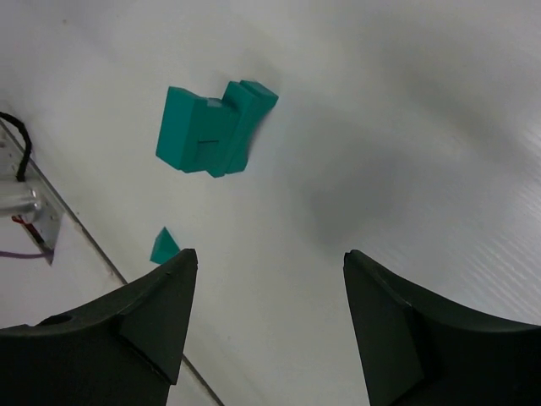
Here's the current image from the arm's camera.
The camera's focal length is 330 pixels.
If you spun the picture half a turn, which of the block at pixel x=163, y=246 or the tower would sit lower in the frame?
the tower
Suppose both were swapped for identical balls at the same spots. Which ball would appear larger, the tower or the block at pixel x=163, y=246?
the tower
Should someone who says the tower appears left of the gripper in the wrist camera view be corrected?
no
Suppose a depth sensor read the block at pixel x=163, y=246 as exactly as far away as the tower, and the reading for the tower was accurate. Was the reading for the block at pixel x=163, y=246 too high or too low?
too low
Suppose the photo is turned upside down. Does the tower end up nearer the top than the block at pixel x=163, y=246?
no
